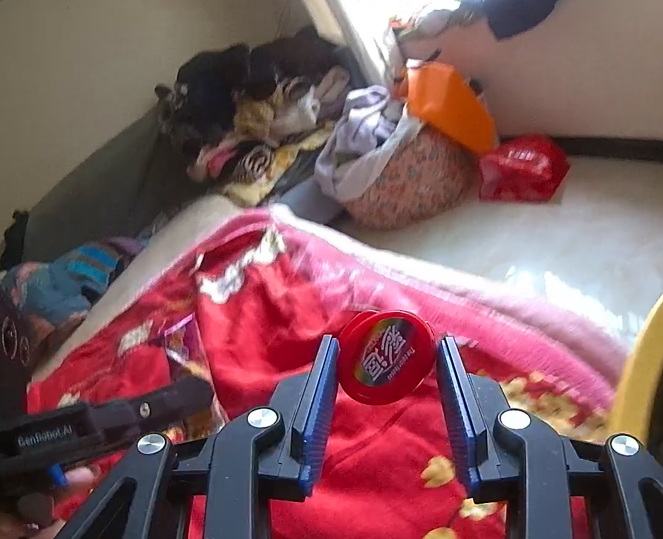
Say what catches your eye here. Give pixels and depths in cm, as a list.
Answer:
- red bag [522,166]: 117.4 cm
- orange bag [452,105]: 125.2 cm
- patterned basket [408,173]: 134.4 cm
- red tube [387,357]: 11.7 cm

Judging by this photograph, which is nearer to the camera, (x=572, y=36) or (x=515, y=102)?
(x=572, y=36)

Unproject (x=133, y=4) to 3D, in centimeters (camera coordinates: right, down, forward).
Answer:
(-144.6, -173.9, 179.7)

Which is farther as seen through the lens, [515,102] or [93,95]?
[93,95]

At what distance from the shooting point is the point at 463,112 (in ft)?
4.16

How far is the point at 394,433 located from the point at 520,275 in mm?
890

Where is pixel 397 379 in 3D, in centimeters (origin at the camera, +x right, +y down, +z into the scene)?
(2.0, 3.6, 11.6)

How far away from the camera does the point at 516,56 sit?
112.5 cm

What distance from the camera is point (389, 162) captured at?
4.370 feet

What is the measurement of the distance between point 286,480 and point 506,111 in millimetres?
1634

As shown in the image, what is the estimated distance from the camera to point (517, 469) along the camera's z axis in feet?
0.20

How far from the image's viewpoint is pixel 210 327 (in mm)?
407

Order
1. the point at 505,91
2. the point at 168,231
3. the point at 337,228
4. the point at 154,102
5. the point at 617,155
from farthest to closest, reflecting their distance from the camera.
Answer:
the point at 154,102 > the point at 337,228 > the point at 168,231 > the point at 505,91 > the point at 617,155

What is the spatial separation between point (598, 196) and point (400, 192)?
2.407 feet

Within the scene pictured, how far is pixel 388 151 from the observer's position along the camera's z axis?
1313 mm

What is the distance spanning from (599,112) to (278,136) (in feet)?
4.55

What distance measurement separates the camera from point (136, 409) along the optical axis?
0.14 m

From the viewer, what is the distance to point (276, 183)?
1682 mm
